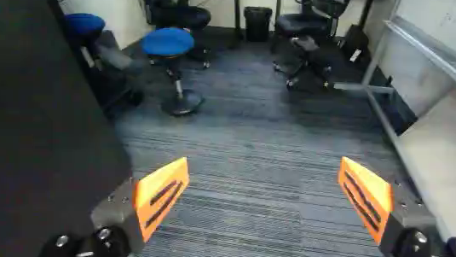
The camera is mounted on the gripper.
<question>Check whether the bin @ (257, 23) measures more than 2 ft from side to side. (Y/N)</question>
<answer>N</answer>
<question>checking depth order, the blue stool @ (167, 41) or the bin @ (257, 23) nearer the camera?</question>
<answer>the blue stool</answer>
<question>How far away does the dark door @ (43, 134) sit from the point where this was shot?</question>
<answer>1.8 ft</answer>
